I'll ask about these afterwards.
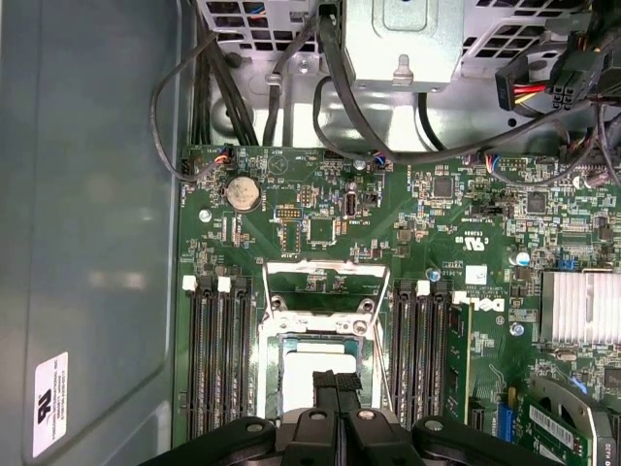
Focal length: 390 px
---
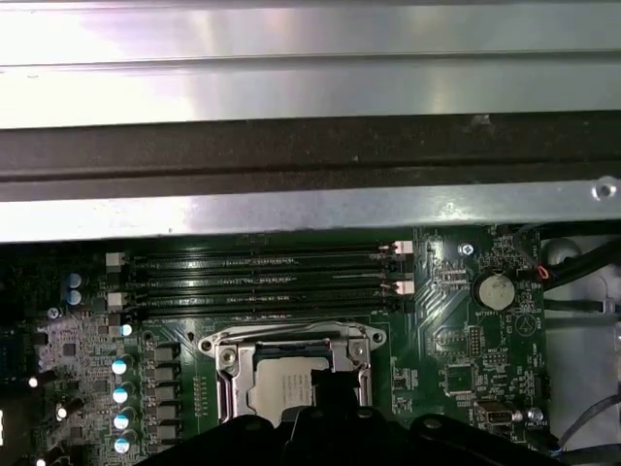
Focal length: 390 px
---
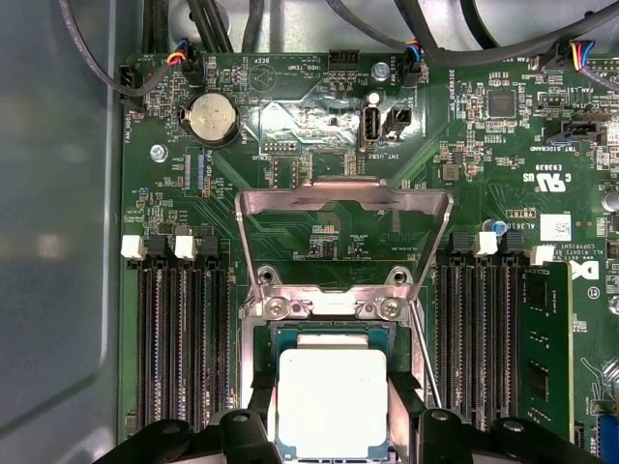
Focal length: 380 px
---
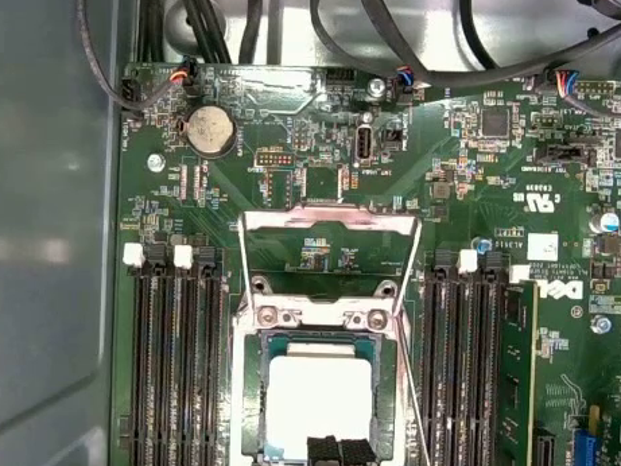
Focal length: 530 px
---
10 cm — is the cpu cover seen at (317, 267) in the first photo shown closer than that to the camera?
no
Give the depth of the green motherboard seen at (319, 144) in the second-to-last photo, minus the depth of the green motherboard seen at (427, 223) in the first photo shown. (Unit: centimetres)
-7.4 cm
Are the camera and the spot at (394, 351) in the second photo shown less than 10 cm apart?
no
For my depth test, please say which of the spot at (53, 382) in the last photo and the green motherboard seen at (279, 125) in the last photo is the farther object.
the green motherboard seen at (279, 125) in the last photo
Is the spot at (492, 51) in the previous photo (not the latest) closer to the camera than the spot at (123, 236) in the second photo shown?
no
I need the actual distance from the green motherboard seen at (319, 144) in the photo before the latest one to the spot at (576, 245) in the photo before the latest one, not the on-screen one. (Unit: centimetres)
11.7 cm
